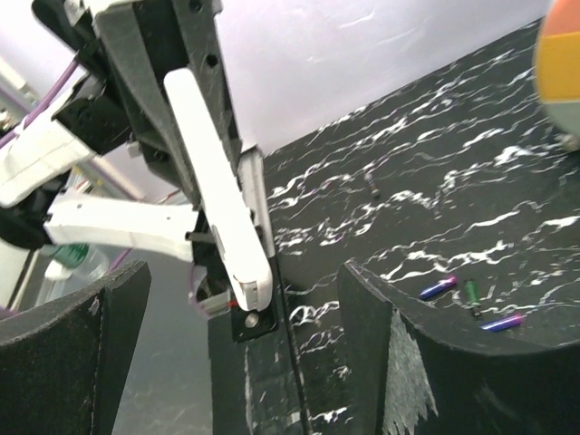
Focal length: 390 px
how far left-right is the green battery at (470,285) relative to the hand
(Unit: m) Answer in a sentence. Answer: For the fingers to line up with the green battery at (470,285), the hand should shift 0.25m to the right.
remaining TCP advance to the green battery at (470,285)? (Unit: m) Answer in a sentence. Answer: In the gripper's forward direction, the gap from the tips to the green battery at (470,285) measures 0.14m.
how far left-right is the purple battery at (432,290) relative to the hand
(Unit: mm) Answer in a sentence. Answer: The side-to-side move that centers the gripper on the purple battery at (432,290) is 212mm to the right.
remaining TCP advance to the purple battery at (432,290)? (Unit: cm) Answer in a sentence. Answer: Moving straight along its axis, the tool tip reaches the level of the purple battery at (432,290) after 15cm.
